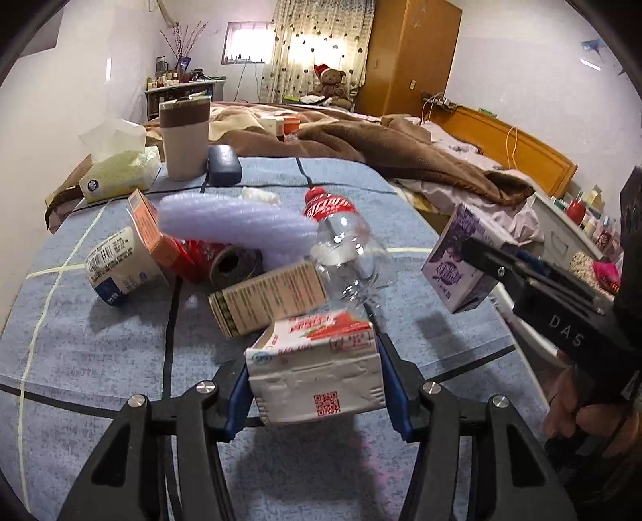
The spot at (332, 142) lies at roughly 682 mm from the camera.
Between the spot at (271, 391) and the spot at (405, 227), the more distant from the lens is the spot at (405, 227).
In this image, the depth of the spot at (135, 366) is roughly 133 mm.
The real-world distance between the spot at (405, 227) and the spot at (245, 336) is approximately 251 mm.
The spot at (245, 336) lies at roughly 172 mm from the camera.
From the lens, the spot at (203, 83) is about 1572 mm away.
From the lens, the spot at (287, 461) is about 113 mm away.
